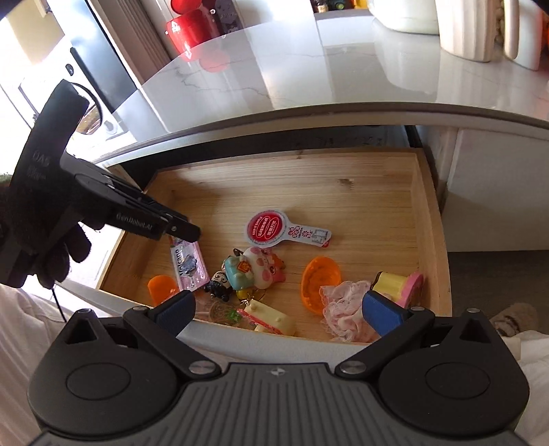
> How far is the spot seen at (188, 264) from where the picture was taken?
~32.2 centimeters.
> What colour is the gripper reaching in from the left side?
The gripper on the left is black.
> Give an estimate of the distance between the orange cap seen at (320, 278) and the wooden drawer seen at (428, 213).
~12.6 centimeters.
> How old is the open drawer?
I can't tell the drawer's age from this photo.
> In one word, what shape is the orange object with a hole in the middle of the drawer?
Ring
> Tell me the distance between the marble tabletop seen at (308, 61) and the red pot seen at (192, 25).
~123.2 centimeters.
